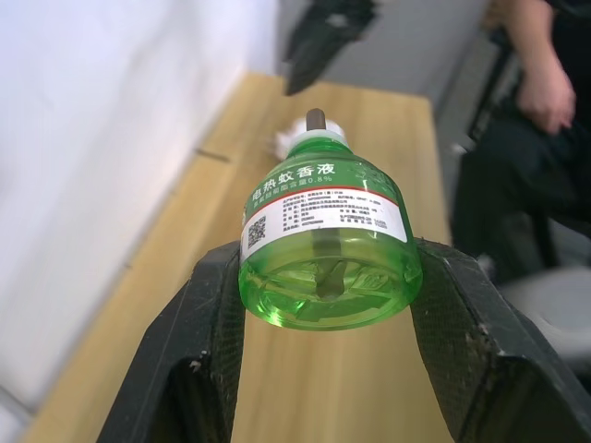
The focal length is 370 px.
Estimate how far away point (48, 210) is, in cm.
20.8
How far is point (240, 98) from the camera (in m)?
0.52
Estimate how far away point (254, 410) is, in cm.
24.7
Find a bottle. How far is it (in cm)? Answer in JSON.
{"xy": [329, 256], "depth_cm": 7.2}
